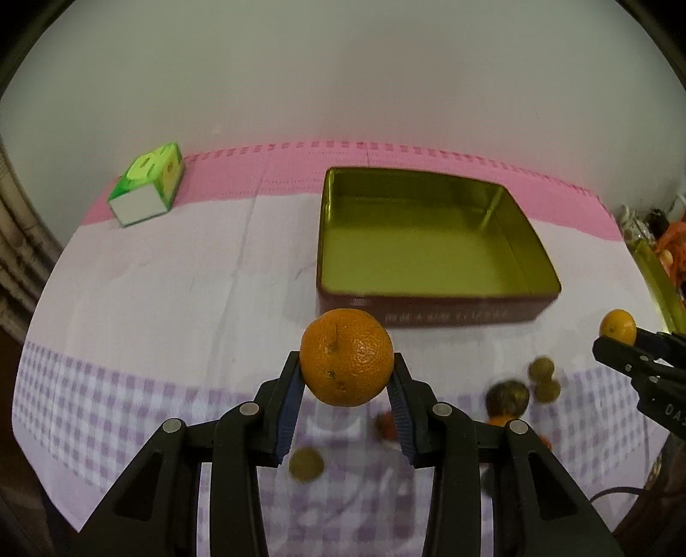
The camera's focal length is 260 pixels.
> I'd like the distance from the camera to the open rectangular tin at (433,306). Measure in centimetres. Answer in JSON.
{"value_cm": 19.6}
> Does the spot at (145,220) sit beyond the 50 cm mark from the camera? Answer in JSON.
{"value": false}
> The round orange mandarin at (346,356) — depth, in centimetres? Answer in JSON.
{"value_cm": 9.7}
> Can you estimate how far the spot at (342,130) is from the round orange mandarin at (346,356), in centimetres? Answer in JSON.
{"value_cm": 42.0}
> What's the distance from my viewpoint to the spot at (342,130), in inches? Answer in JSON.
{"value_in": 15.5}
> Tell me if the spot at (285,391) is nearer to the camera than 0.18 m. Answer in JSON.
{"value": true}
